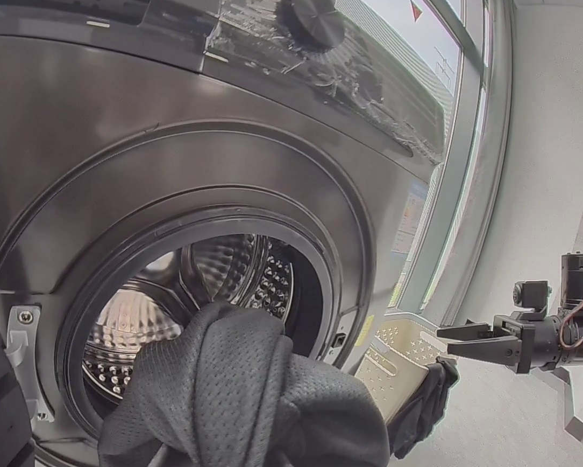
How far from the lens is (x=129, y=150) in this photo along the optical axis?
0.526ft

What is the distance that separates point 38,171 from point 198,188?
0.114 meters

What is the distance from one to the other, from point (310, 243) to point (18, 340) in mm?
276

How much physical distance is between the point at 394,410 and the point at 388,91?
28.55 inches

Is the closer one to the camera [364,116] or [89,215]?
[89,215]

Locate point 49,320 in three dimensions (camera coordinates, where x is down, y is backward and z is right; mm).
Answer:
(64, -149, -177)

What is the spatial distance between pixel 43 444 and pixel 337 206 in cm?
40.3

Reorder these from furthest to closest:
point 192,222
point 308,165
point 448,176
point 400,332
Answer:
point 448,176
point 400,332
point 308,165
point 192,222

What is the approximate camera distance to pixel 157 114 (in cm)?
16.4

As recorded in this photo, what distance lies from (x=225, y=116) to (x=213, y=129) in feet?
0.043

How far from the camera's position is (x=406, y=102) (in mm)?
327

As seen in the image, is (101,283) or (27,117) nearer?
(27,117)

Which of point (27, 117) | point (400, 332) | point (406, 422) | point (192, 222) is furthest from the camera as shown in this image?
point (400, 332)

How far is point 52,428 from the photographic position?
0.162 m

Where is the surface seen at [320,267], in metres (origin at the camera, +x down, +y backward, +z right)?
(0.038, -0.315, 0.032)

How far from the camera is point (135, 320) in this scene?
47.6 centimetres

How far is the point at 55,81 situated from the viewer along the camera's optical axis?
11.6cm

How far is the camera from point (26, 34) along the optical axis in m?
0.095

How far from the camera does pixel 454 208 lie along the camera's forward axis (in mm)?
1876

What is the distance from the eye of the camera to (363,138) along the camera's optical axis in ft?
0.955

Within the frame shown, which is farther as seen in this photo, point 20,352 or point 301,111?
point 301,111

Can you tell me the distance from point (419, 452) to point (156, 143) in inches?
44.15

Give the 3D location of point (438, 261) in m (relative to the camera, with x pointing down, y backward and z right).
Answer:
(0.176, -1.934, 1.041)
